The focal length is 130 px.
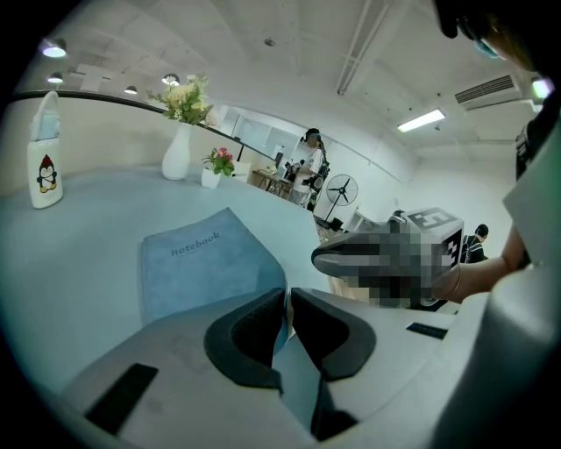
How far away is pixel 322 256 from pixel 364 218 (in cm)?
354.8

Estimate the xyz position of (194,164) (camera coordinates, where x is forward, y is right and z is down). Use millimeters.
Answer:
(682, -541, -365)

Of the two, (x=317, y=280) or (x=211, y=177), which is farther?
(x=211, y=177)

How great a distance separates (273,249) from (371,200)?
3.972 m

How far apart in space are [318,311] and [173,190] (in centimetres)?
44.6

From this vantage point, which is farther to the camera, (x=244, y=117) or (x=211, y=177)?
(x=244, y=117)

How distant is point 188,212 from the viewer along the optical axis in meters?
0.262

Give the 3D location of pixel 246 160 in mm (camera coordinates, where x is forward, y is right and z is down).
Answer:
(1431, -418, -736)

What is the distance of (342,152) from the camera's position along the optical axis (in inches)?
118.12

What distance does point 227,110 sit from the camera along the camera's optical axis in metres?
3.160

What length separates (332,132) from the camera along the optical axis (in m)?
2.836

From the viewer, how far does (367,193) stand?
127.70 inches

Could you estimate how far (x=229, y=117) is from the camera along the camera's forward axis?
328.1cm

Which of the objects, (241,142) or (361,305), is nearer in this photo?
(361,305)

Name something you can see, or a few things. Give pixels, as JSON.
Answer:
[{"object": "notebook cover", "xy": [206, 262]}]

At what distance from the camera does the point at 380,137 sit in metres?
2.678

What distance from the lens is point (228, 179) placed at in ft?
2.221

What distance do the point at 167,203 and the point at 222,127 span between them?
4.667 m
